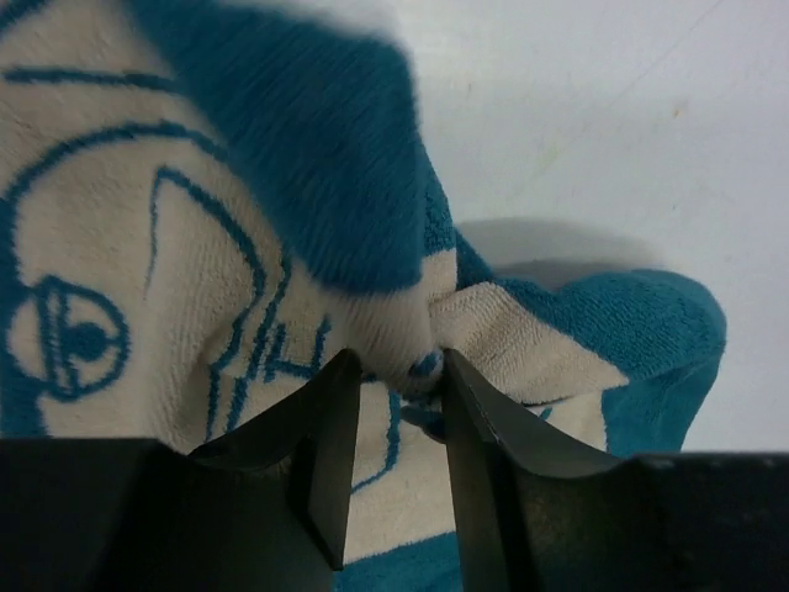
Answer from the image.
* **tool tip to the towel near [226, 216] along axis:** 3.2 cm.
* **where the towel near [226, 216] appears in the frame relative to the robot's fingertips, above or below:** Above.
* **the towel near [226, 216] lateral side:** Left.
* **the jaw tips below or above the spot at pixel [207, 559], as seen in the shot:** Above.
